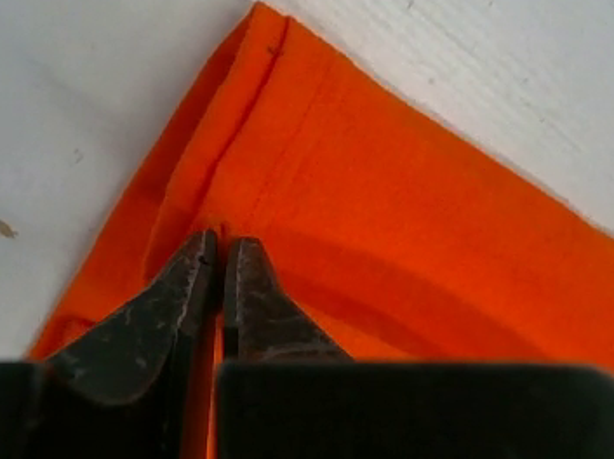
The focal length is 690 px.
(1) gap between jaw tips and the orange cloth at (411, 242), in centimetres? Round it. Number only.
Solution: 7
